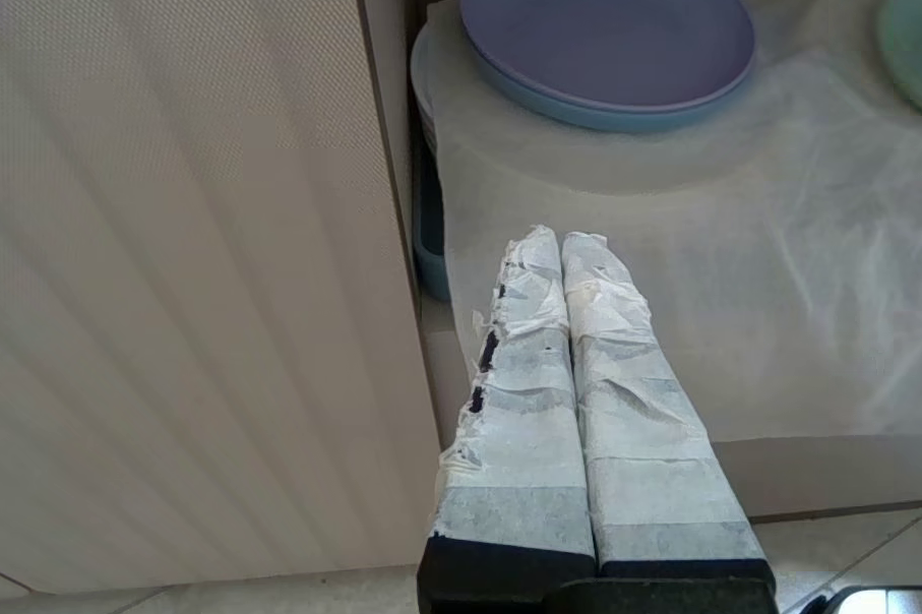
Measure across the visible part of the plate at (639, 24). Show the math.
True span ≈ 19.6 cm
Endpoints: (461, 6), (754, 37)
Span in pixels = √((754 − 461)² + (37 − 6)²) = 295 px
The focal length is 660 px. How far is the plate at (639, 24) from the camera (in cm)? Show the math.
Depth = focal length × true span ÷ span in pixels = 660 × 19.6 ÷ 295 = 43.9 cm
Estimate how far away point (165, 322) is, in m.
0.353
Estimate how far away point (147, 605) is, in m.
0.714
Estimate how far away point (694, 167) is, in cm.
37.9
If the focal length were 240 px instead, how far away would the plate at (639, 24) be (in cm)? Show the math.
Depth = focal length × true span ÷ span in pixels = 240 × 19.6 ÷ 295 = 15.9 cm
